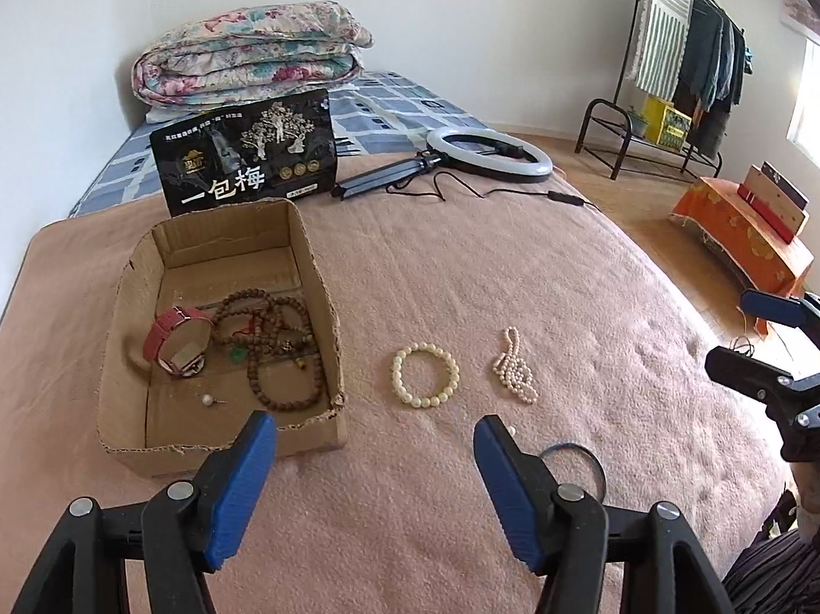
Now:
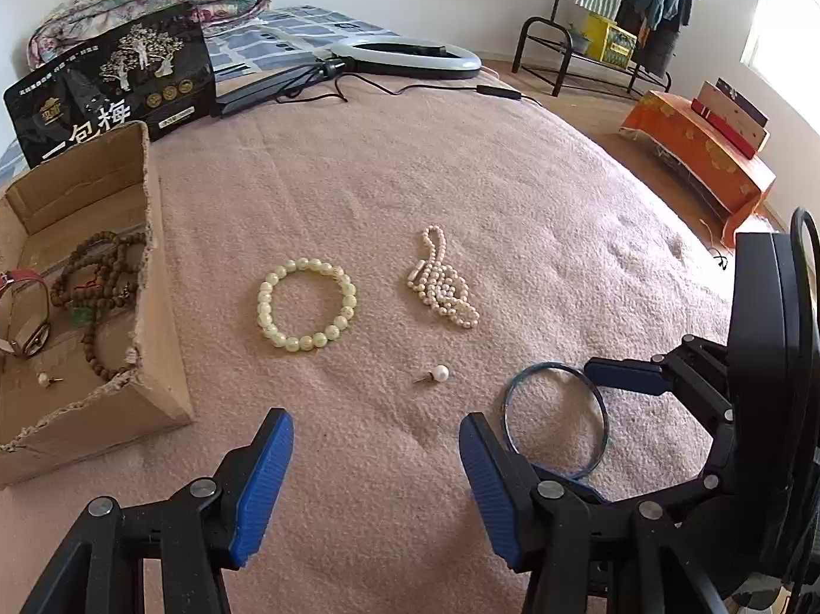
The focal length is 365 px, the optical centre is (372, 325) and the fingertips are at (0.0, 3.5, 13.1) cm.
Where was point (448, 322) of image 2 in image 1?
[517, 398]
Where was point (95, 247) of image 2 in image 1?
[245, 299]
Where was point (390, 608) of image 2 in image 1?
[464, 579]
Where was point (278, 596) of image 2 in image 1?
[391, 566]
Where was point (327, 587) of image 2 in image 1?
[425, 562]
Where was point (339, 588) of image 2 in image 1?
[433, 563]
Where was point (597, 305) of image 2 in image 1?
[619, 393]
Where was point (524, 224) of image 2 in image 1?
[575, 328]
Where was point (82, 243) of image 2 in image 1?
[234, 294]
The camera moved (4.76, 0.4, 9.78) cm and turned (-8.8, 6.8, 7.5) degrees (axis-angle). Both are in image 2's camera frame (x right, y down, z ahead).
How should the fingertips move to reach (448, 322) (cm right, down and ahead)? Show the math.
In image 1: (517, 398)
Lens distortion: too large to triangulate
Estimated depth ≈ 20.6 cm
Right of the camera = (x − centre x) × depth / focal length = (448 − 372) × 20.6 / 365 = 4.3 cm
Down from the camera = (y − centre y) × depth / focal length = (322 − 325) × 20.6 / 365 = -0.2 cm
Offset = (right, down, depth) − fingertips = (4.3, -0.2, 20.6) − (0.0, 3.5, 13.1) = (4.3, -3.7, 7.5) cm
Between the fingers? no
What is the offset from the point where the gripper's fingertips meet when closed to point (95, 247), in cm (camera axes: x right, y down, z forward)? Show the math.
In image 1: (245, 299)
Lens distortion: too large to triangulate
Estimated depth ≈ 21.8 cm
Right of the camera ≈ -21.6 cm
Down from the camera ≈ -6.1 cm
Offset = (right, down, depth) − fingertips = (-21.6, -6.1, 21.8) − (0.0, 3.5, 13.1) = (-21.6, -9.6, 8.7) cm
Between the fingers? no
